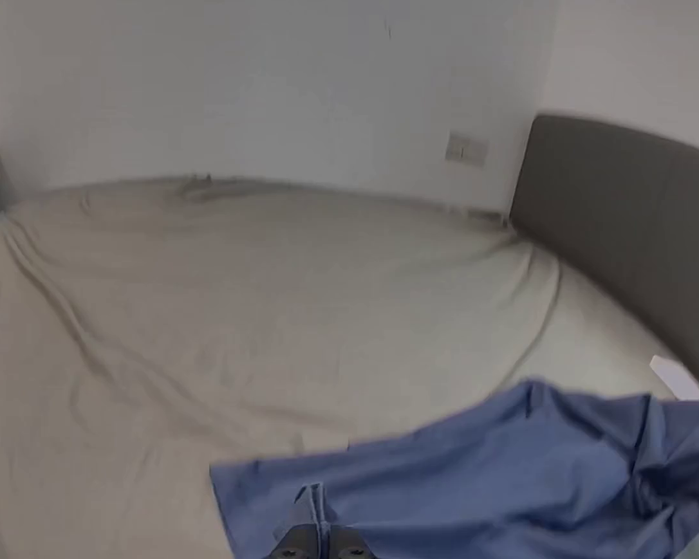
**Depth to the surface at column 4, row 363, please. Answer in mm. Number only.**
306

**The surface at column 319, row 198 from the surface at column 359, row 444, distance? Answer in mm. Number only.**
999

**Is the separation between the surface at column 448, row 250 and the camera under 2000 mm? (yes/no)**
yes

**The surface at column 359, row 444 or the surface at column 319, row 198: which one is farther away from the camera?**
surface at column 319, row 198

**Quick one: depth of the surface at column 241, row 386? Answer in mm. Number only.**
354

